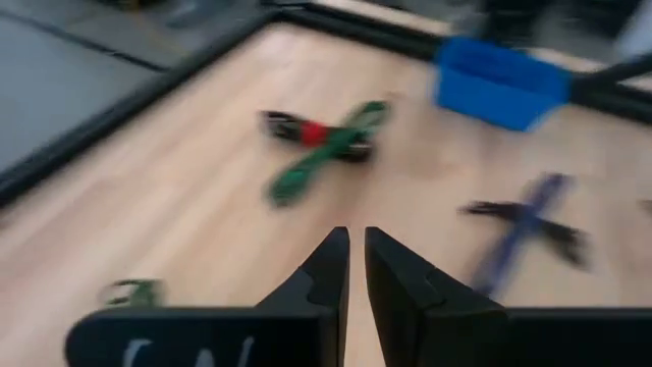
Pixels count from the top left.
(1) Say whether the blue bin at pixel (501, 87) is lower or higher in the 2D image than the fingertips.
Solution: higher
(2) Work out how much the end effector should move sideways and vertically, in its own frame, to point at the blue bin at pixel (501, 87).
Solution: 19.2 centimeters to the right / 3.4 centimeters up
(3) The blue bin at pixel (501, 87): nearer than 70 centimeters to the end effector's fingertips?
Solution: yep
